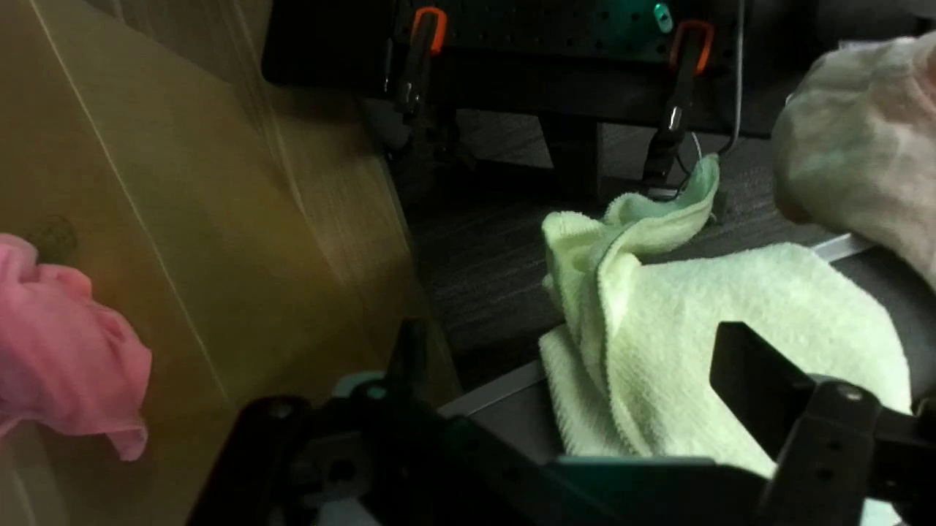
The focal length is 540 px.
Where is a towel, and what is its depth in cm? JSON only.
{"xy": [638, 406], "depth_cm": 19.5}
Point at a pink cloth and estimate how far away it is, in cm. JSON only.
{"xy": [76, 359], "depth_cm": 32.6}
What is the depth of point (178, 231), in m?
0.412
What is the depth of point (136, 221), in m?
0.382
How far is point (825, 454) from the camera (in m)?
0.089
